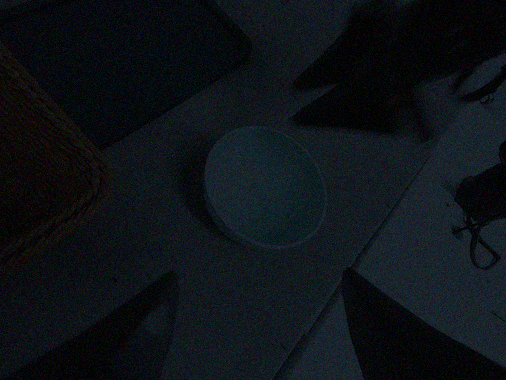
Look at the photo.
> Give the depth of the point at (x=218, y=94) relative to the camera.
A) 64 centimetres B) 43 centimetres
B) 43 centimetres
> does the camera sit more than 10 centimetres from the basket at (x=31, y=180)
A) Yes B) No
A) Yes
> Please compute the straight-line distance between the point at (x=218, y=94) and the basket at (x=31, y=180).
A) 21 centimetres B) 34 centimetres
A) 21 centimetres
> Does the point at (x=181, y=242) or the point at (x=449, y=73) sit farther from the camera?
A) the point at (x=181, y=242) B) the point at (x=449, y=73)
A) the point at (x=181, y=242)
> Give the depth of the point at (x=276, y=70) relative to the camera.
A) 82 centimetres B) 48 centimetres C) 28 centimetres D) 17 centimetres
B) 48 centimetres
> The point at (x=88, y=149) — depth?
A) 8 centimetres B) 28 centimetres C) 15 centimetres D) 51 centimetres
B) 28 centimetres
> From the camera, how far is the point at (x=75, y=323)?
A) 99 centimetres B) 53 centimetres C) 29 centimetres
C) 29 centimetres
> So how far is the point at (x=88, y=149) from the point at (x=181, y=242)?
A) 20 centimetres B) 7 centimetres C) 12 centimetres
C) 12 centimetres
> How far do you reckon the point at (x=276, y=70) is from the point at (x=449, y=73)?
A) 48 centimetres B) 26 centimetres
B) 26 centimetres
